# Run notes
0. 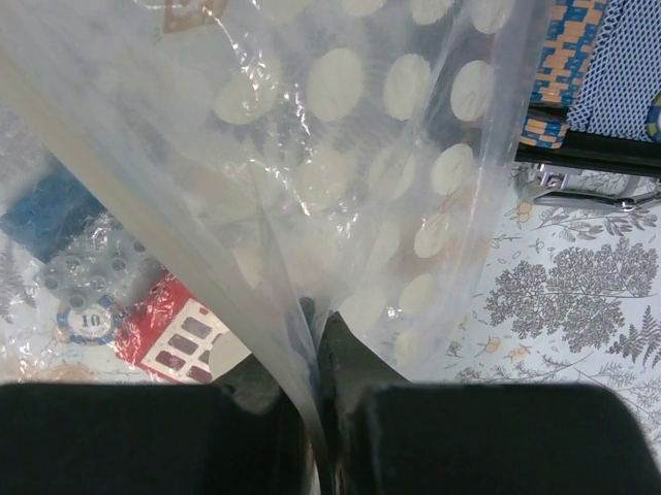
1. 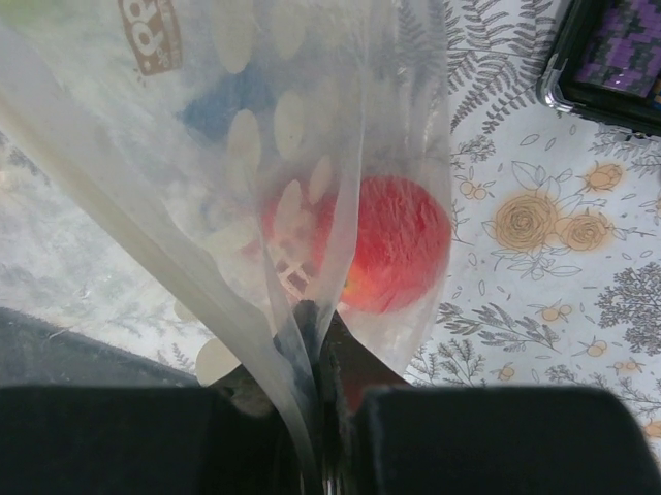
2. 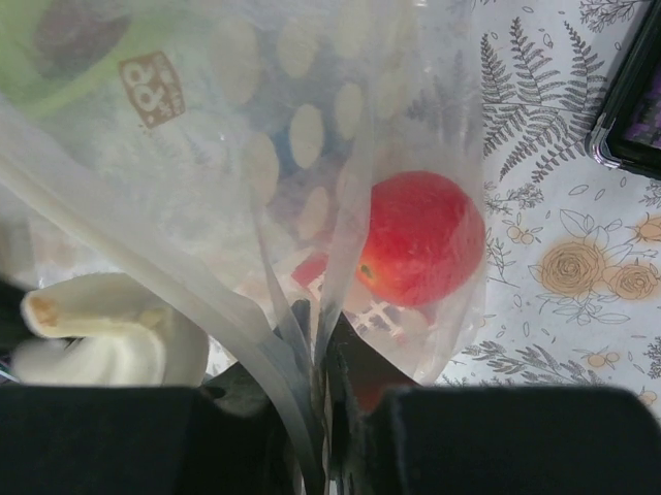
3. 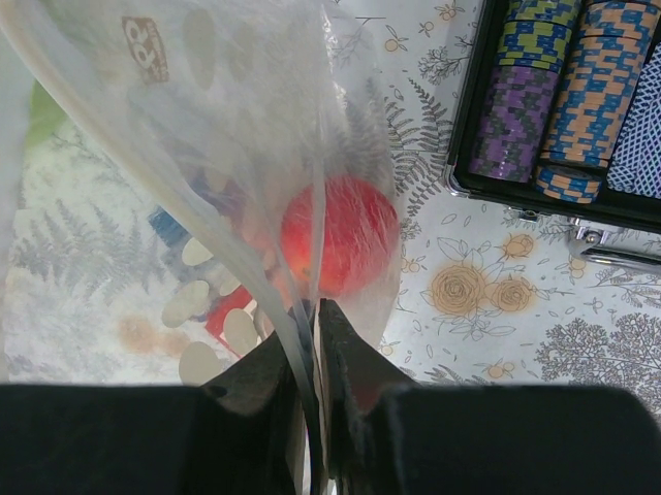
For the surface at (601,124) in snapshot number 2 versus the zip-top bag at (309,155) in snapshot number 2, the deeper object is the zip-top bag at (309,155) in snapshot number 2.
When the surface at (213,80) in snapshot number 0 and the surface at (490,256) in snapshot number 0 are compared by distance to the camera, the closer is the surface at (213,80) in snapshot number 0.
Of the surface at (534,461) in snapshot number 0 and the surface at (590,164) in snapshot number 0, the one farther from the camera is the surface at (590,164) in snapshot number 0.
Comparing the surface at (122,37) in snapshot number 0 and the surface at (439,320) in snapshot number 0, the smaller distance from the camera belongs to the surface at (122,37) in snapshot number 0.
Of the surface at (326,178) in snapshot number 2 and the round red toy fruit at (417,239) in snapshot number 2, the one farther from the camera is the surface at (326,178) in snapshot number 2.
